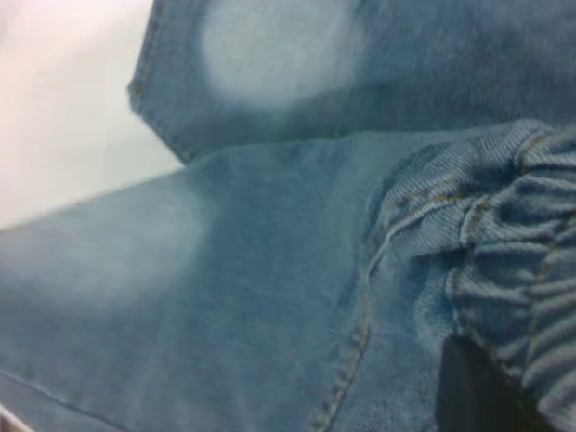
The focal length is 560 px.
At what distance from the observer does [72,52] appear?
0.648 metres

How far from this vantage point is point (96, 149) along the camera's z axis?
59.4cm

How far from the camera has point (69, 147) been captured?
25.24 inches

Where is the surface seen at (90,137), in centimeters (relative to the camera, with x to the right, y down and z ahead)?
(-21.1, -8.4, 60.4)

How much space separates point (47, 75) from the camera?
0.693 meters

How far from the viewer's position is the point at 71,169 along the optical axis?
0.634m

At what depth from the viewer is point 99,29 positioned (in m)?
0.602

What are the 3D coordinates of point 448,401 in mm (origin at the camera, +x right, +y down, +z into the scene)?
(28, 32, 99)

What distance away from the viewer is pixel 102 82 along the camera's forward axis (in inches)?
23.30

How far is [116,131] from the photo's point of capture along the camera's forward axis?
56.5 centimetres

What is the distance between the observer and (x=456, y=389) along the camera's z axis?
10.2 cm

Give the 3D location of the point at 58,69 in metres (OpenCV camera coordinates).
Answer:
(-0.270, -0.173, 0.671)
